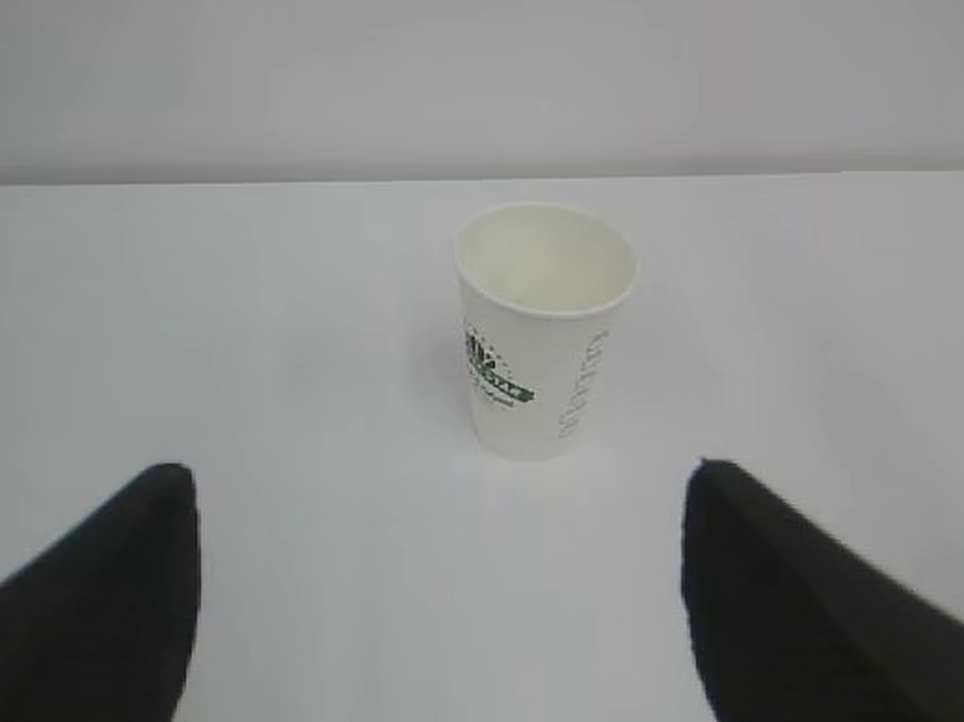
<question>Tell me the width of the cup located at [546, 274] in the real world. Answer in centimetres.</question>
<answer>It measures about 7.0 cm.</answer>
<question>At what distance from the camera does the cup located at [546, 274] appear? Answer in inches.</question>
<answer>About 18.8 in.</answer>
